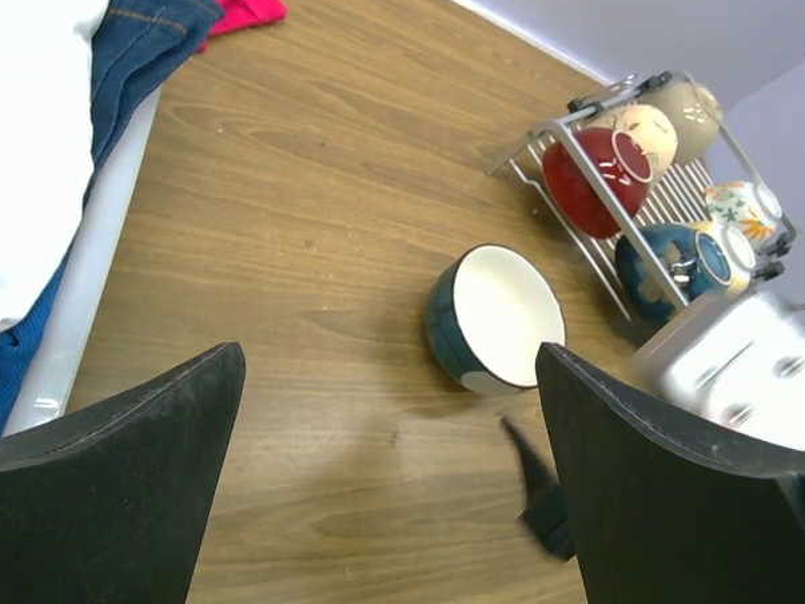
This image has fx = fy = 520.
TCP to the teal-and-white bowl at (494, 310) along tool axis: 183 millimeters
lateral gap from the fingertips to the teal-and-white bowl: Right by 76 millimeters
